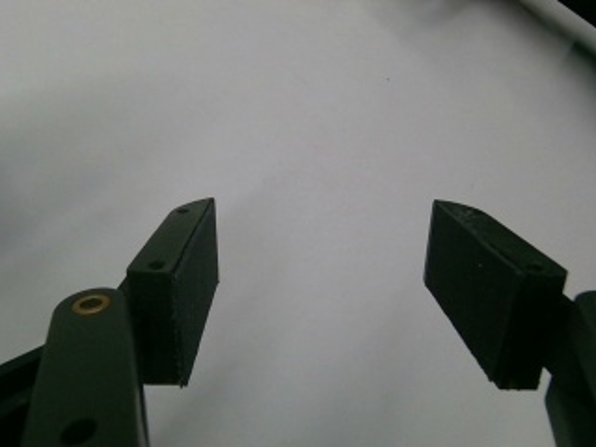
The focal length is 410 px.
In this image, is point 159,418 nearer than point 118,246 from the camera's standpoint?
Yes

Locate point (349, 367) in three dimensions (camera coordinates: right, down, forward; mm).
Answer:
(20, 56, 158)

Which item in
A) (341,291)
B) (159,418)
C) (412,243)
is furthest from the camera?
(412,243)

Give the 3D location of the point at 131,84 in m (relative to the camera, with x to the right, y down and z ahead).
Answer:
(-0.079, -0.066, 0.189)

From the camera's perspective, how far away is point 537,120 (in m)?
0.28

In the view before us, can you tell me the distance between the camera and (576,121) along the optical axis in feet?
0.97

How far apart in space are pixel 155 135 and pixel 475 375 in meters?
0.17

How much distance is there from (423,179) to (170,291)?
0.18 m

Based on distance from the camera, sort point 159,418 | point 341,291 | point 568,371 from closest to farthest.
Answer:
point 568,371
point 159,418
point 341,291

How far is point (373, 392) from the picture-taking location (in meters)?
0.16

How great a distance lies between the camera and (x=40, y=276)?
13.8 cm

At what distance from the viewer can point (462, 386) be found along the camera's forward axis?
0.17 m

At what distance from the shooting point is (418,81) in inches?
10.24

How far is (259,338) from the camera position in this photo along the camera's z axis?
0.499 feet

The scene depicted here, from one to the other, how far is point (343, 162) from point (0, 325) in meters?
0.16

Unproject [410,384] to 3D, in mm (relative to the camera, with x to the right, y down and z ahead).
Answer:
(45, 64, 162)

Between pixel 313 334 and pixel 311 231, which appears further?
pixel 311 231

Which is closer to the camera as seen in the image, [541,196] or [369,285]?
[369,285]

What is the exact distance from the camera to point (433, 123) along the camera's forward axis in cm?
24.4

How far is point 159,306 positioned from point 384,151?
0.17m

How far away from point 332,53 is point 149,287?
0.21 metres

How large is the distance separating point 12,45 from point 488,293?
21.6 cm

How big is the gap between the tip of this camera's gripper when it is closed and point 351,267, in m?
0.07

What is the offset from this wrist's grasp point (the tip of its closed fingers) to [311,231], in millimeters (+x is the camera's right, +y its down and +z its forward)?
(0, 2, 70)

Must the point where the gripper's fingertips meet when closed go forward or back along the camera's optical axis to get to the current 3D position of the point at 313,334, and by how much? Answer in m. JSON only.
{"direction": "forward", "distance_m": 0.048}

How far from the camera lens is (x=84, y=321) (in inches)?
2.46

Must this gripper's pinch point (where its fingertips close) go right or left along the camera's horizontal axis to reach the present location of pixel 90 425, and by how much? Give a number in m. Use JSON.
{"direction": "left", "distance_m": 0.030}
